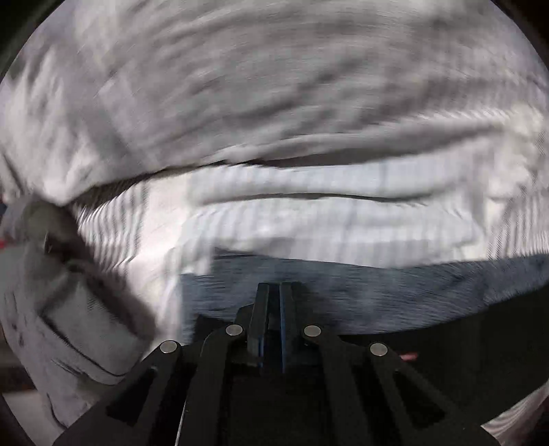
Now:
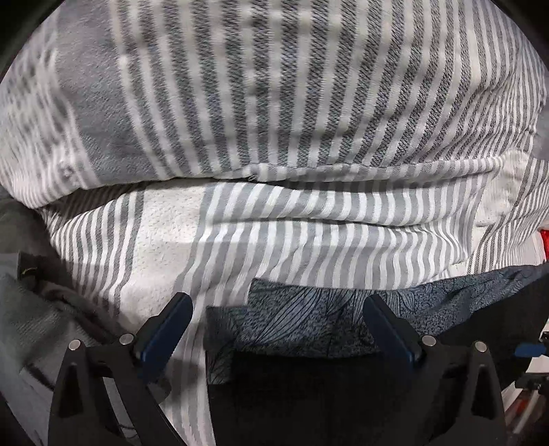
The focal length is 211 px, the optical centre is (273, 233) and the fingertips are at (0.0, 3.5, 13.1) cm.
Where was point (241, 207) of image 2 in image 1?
[218, 187]
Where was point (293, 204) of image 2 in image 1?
[263, 182]
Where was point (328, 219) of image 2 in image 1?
[302, 193]
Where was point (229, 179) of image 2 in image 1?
[210, 164]
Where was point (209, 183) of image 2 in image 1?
[195, 169]
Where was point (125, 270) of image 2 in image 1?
[133, 248]
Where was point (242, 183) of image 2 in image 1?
[222, 167]
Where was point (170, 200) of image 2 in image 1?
[166, 188]
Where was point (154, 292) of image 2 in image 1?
[153, 264]
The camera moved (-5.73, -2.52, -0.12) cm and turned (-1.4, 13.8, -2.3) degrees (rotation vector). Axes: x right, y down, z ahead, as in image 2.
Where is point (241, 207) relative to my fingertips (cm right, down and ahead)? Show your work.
Same point in image 1: (218, 187)
Lens distortion: small
Without the rotation = (218, 187) rotated by (1.4, -13.8, 2.3) degrees = (161, 173)
Disparity in x = 161 - 241 = -80 px
Pixels from centre = 161 - 273 = -112 px
Depth = (focal length * move right - pixels from centre * move ahead) / disparity = (211 * (-5.73) - (-112) * (-0.12)) / (-80) = (-1209.03 - 13.44) / (-80) = -1222.47 / (-80) = 15.3 cm
Right of the camera = (x - centre x) * depth / focal length = (241 - 273) * 15.3 / 211 = -2.3 cm
Down from the camera = (y - centre y) * depth / focal length = (207 - 233) * 15.3 / 211 = -1.9 cm
From the fingertips = (right, down, depth) - fingertips = (-2.3, -1.9, 15.3) - (0.0, 3.5, 13.1) = (-2.3, -5.4, 2.2) cm
Between the fingers? no
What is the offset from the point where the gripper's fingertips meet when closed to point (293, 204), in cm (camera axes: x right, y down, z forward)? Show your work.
Same point in image 1: (263, 182)
Lens distortion: small
Without the rotation = (263, 182) rotated by (1.4, -13.8, 2.3) degrees = (213, 173)
Disparity in x = 213 - 293 = -80 px
Pixels from centre = 213 - 273 = -60 px
Depth = (focal length * move right - pixels from centre * move ahead) / disparity = (211 * (-5.73) - (-60) * (-0.12)) / (-80) = (-1209.03 - 7.2) / (-80) = -1216.23 / (-80) = 15.2 cm
Right of the camera = (x - centre x) * depth / focal length = (293 - 273) * 15.2 / 211 = 1.4 cm
Down from the camera = (y - centre y) * depth / focal length = (204 - 233) * 15.2 / 211 = -2.1 cm
From the fingertips = (right, down, depth) - fingertips = (1.4, -2.1, 15.2) - (0.0, 3.5, 13.1) = (1.4, -5.6, 2.1) cm
Between the fingers? no
